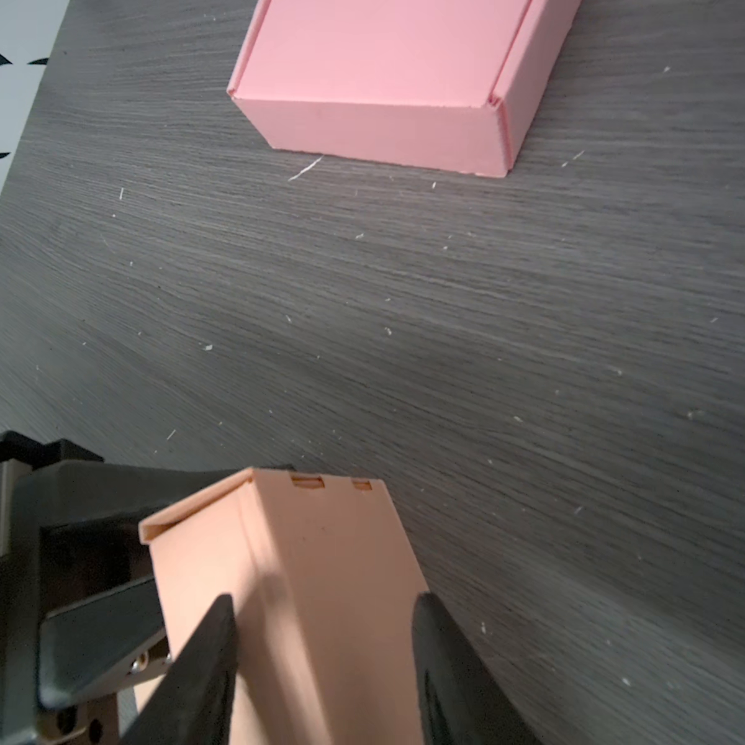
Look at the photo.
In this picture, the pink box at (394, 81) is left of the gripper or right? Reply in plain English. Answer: right
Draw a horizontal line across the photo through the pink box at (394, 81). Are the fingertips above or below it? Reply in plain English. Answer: The fingertips appear below the pink box at (394, 81) in the photo.
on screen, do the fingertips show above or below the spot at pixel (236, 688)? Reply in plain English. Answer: The fingertips appear above the spot at pixel (236, 688) in the image.
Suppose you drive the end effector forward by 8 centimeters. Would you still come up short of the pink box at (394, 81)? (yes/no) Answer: yes
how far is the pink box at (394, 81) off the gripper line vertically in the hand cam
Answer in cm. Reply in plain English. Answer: Target offset 11.2 centimeters up.
